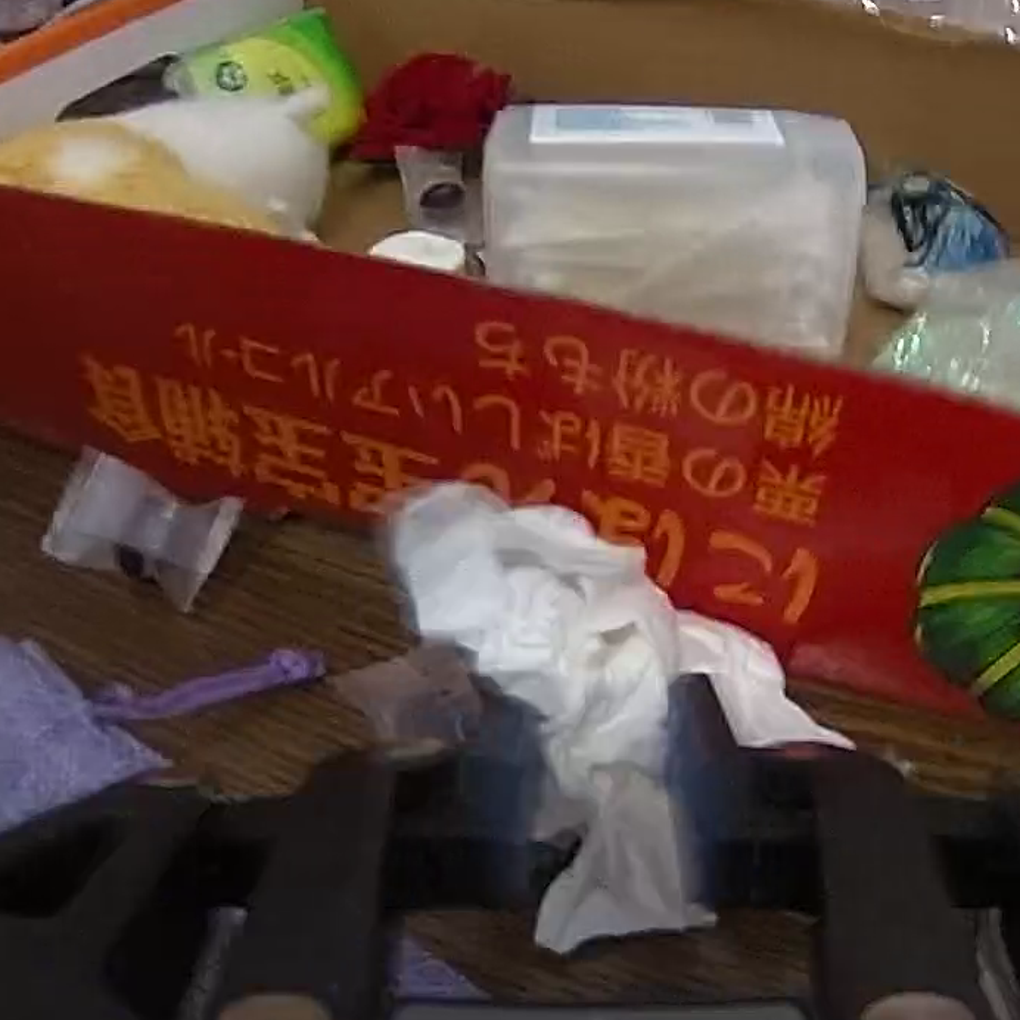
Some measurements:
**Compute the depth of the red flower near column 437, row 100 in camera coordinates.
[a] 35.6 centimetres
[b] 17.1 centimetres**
[a]

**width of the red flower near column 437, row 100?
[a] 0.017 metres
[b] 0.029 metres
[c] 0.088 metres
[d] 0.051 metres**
[d]

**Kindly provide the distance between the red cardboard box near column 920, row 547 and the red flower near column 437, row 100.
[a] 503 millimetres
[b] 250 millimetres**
[b]

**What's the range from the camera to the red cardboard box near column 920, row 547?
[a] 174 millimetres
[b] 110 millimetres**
[a]

